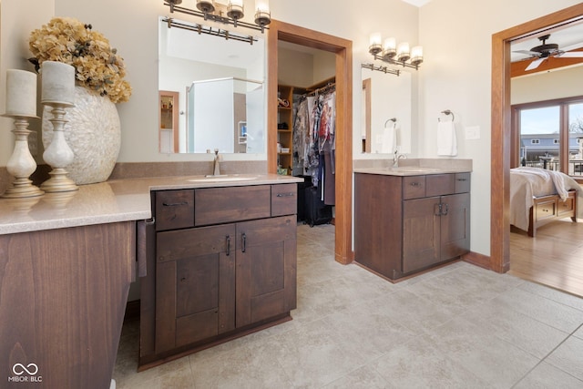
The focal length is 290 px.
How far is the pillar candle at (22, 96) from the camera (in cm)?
98.1
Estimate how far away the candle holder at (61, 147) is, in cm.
112.2
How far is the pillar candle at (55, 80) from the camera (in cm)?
105.2
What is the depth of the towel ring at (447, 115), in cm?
286.3
